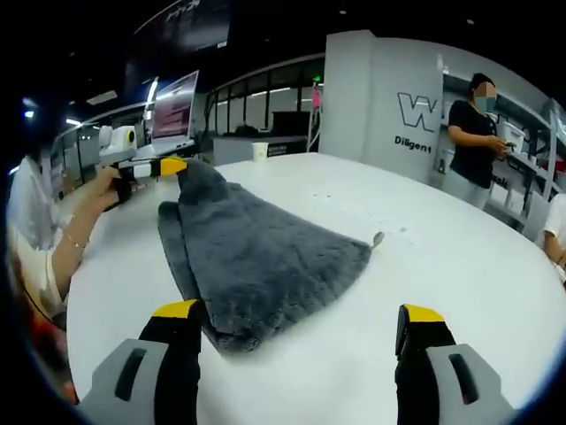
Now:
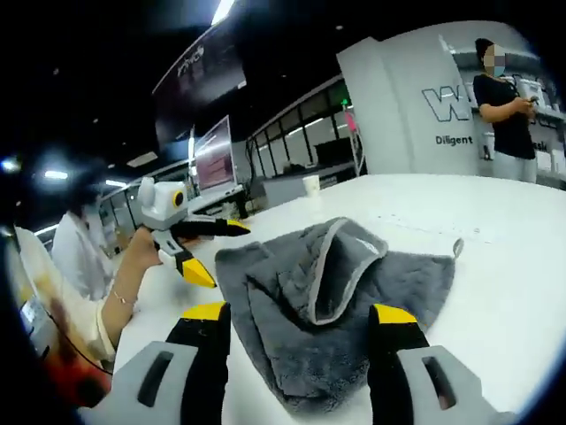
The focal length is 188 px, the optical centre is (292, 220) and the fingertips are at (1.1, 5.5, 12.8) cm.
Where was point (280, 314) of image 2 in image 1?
[214, 265]
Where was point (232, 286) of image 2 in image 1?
[173, 239]
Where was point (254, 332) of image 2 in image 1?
[190, 279]
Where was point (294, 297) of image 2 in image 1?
[227, 250]
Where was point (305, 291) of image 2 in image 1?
[238, 246]
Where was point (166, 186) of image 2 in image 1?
[123, 131]
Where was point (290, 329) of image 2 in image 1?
[221, 277]
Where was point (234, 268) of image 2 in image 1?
[176, 222]
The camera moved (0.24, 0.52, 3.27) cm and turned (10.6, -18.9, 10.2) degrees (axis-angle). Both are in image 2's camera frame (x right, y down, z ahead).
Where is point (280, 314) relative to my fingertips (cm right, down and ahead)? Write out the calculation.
Match in image 1: (214, 265)
Lens distortion: small
Corrected for the turn = (214, 265) rotated by (-10.6, 18.9, -10.2) degrees = (289, 307)
Shift in x = 289 - 280 = 9 px, too small to triangulate
Estimated depth: about 16.6 cm
Right of the camera: about -1.1 cm
Down from the camera: about 9.2 cm
From the fingertips = (right, down, depth) - fingertips = (-1.1, 9.2, 16.6) - (1.1, 5.5, 12.8) = (-2.2, 3.7, 3.8) cm
Would closing now pinch that exact spot? no
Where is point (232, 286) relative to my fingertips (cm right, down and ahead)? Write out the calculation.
Match in image 1: (173, 239)
Lens distortion: too large to triangulate
Estimated depth: about 26.6 cm
Right of the camera: about -9.3 cm
Down from the camera: about 10.1 cm
From the fingertips = (right, down, depth) - fingertips = (-9.3, 10.1, 26.6) - (1.1, 5.5, 12.8) = (-10.4, 4.6, 13.8) cm
Would closing now pinch that exact spot? no
